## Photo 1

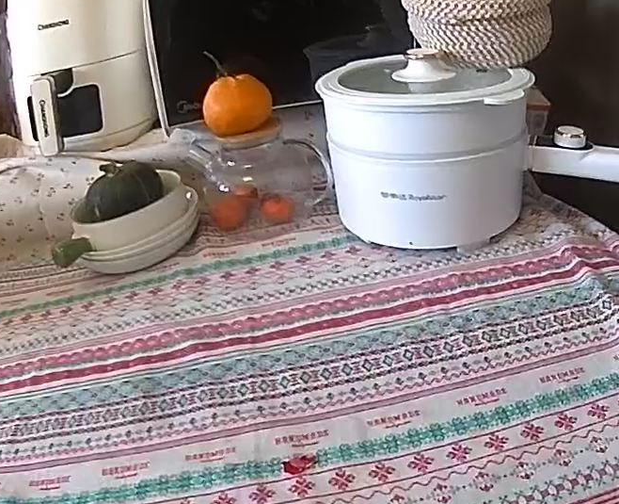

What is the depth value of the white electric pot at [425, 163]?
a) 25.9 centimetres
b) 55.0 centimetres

b

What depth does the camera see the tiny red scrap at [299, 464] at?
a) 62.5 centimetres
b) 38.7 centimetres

b

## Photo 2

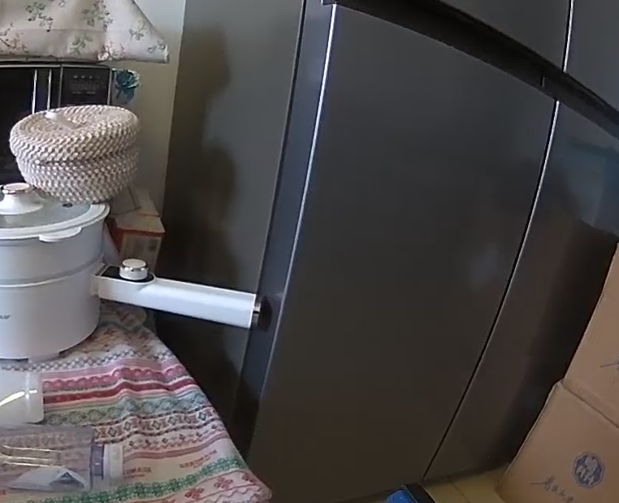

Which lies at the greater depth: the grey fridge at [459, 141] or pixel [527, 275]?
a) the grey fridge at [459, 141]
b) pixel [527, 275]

b

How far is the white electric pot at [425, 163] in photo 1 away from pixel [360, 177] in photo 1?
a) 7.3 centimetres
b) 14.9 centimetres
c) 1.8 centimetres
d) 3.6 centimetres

a

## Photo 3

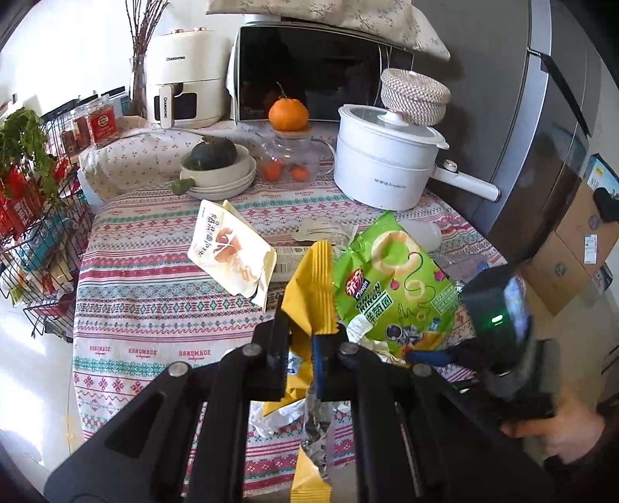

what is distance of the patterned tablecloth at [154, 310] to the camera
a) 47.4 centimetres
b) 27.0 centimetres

b

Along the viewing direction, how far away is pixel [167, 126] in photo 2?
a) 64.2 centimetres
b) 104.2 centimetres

b

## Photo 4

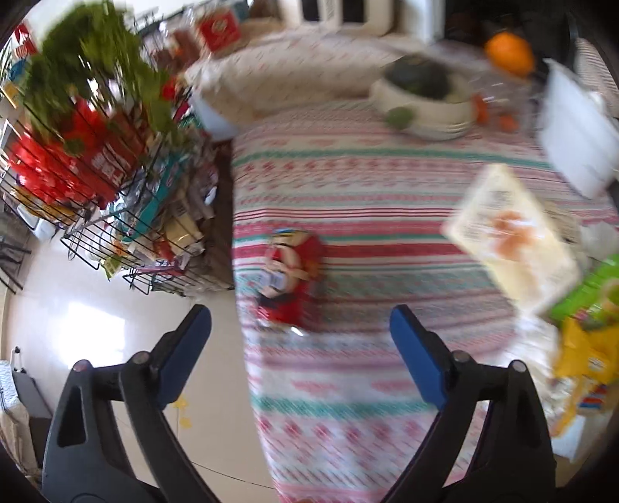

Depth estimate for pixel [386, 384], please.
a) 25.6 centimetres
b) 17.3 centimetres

b

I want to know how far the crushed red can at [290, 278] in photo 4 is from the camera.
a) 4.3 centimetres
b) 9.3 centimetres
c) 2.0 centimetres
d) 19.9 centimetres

d

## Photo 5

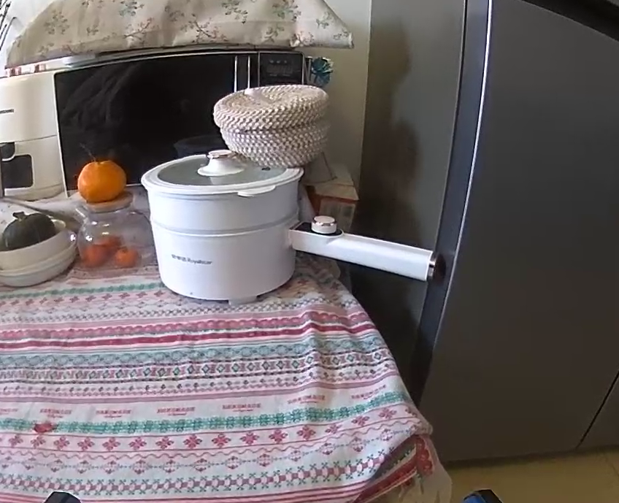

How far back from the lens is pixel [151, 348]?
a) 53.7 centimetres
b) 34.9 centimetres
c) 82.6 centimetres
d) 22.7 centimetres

a

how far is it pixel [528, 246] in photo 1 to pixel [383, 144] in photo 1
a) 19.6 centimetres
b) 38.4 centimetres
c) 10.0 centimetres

a

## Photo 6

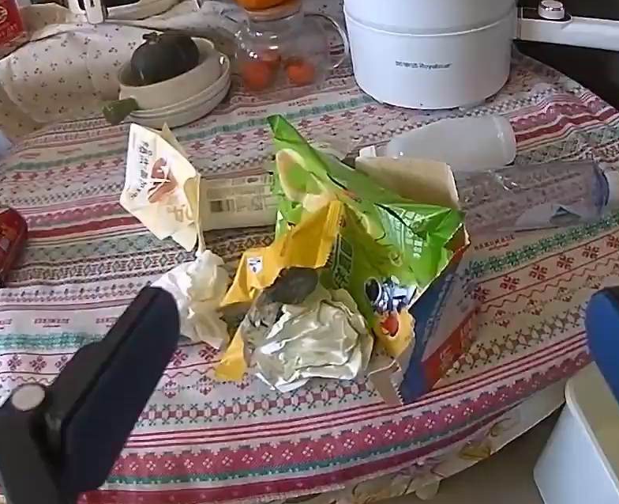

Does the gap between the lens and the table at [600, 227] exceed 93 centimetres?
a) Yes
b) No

b

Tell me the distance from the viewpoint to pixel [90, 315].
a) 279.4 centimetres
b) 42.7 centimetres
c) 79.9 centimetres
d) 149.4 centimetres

b

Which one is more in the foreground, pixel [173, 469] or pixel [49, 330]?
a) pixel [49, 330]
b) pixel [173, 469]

b

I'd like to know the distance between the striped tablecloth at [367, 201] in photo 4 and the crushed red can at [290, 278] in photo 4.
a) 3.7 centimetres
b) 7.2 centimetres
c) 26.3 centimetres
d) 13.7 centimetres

d

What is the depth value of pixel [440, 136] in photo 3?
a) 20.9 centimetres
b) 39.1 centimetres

b

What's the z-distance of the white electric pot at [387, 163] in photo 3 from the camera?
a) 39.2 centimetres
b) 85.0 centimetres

a

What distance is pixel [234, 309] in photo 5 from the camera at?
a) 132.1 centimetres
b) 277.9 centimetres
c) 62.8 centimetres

c

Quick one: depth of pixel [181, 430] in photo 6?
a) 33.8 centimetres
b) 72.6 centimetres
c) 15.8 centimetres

a

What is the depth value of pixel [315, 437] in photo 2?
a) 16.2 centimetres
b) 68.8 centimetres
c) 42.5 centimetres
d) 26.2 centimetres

b

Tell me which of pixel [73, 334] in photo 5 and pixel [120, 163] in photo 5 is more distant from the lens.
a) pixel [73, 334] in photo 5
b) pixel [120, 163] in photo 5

b

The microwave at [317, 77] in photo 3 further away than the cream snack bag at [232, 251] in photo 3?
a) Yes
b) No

a

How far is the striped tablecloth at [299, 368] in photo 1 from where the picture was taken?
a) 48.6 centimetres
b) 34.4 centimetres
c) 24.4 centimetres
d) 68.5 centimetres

a

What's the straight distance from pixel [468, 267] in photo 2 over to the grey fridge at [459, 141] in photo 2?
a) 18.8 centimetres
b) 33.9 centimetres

a

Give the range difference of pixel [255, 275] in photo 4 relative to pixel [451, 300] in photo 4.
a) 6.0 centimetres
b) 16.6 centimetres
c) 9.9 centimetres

a

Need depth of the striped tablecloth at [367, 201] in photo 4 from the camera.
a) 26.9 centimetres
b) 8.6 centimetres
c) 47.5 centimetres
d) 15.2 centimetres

a

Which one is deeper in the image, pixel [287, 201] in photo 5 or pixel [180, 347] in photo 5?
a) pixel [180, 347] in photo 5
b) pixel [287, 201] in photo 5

b

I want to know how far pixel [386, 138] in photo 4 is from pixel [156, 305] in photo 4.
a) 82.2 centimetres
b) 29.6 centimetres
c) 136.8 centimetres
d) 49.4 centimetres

a

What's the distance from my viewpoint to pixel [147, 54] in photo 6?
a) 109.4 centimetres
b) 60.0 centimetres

b

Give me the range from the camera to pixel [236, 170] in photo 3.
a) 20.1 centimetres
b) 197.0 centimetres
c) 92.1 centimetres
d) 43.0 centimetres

d

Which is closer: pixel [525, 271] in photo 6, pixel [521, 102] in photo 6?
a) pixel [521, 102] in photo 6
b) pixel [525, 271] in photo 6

b

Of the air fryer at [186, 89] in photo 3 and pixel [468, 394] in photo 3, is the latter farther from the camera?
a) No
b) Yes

a

